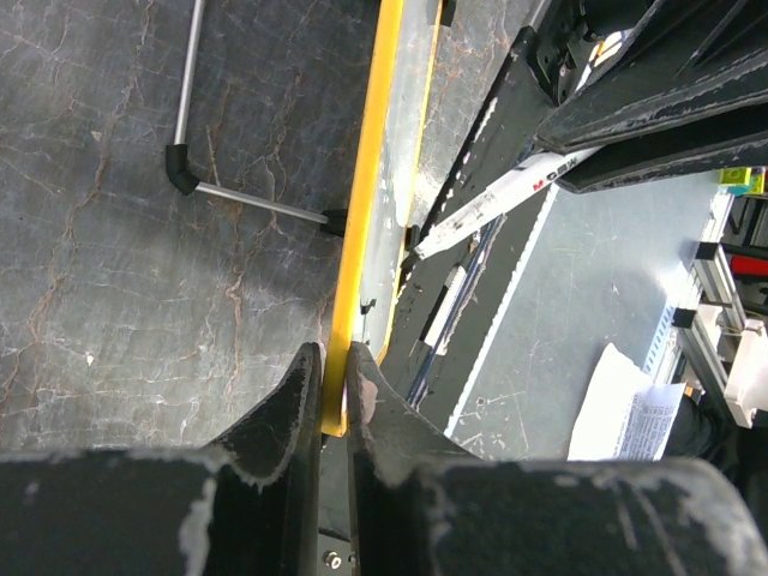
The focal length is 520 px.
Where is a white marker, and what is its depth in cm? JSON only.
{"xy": [543, 168], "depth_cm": 15.3}
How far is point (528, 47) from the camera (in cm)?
43.4
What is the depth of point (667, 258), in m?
0.695
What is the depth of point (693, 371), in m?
0.823
